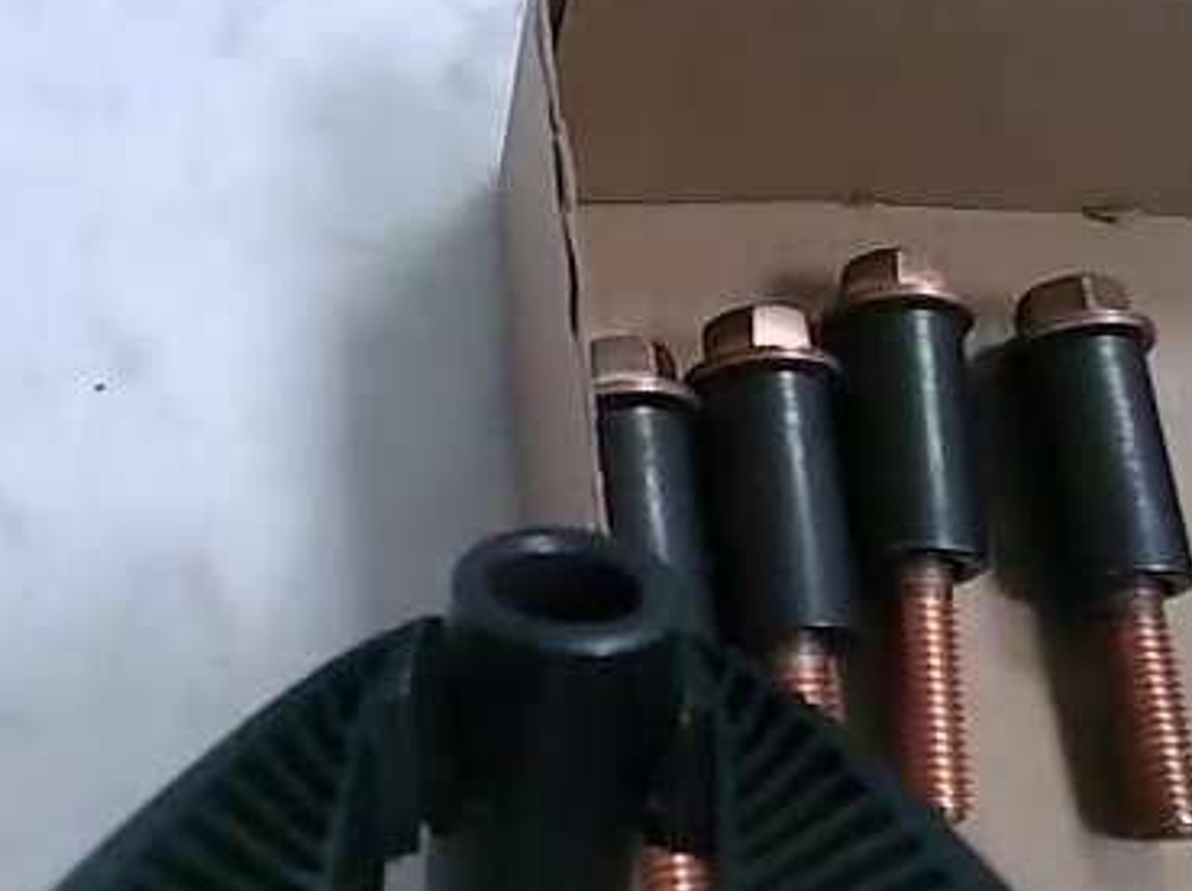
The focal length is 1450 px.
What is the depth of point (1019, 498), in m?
0.211
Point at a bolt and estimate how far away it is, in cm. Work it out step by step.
Position in the image: (1083, 340)
Opposite edges: (1071, 274), (1170, 837)
Apparent size = √((1170 - 1071)² + (837 - 274)²) = 572 px
Physical size ≈ 7.8 cm
Distance from the camera = focal length · physical size / apparent size = 1450 · 7.8 / 572 = 19.8 cm
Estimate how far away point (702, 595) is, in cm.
18.2
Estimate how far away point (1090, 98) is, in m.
0.204
